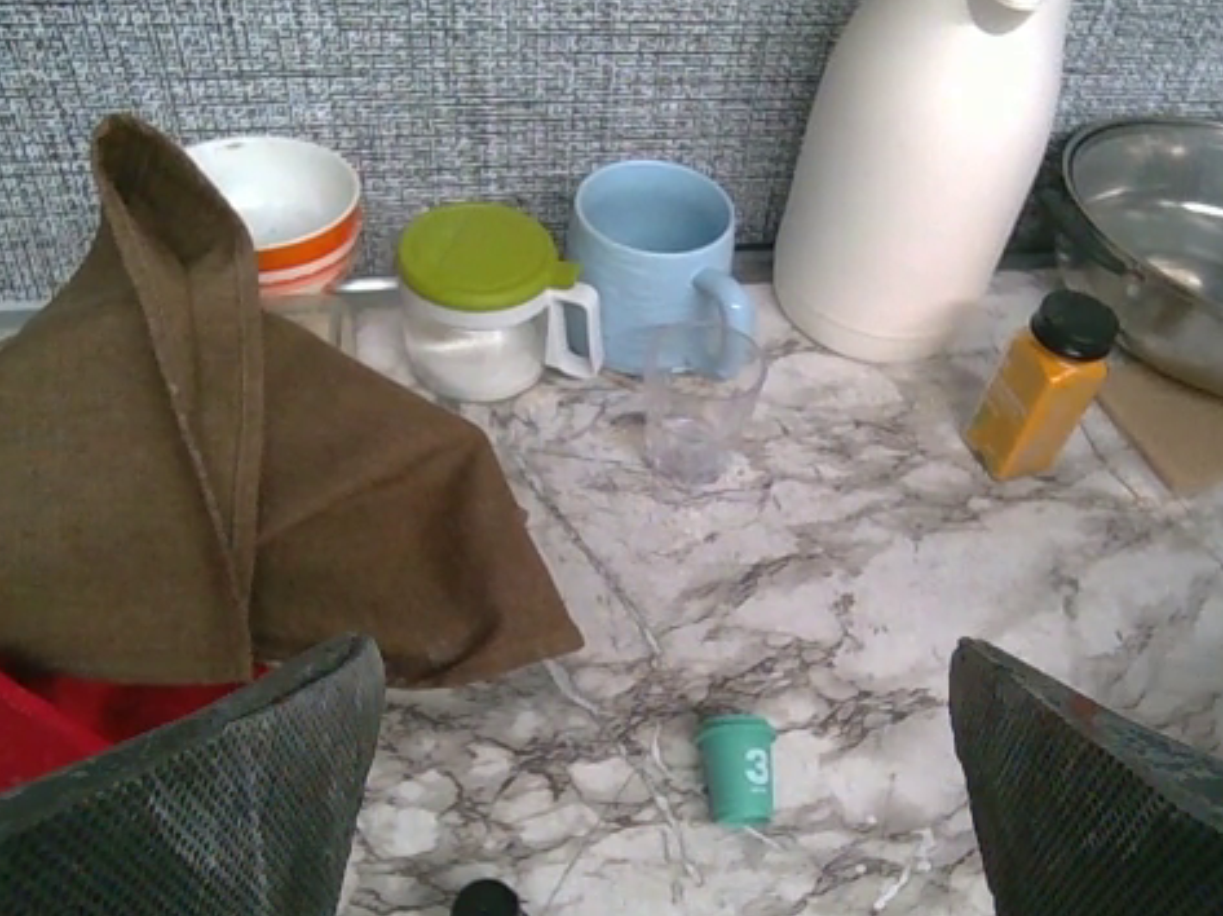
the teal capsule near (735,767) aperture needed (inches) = 1.1
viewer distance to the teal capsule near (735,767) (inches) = 16.8
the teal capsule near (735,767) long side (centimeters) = 4.6
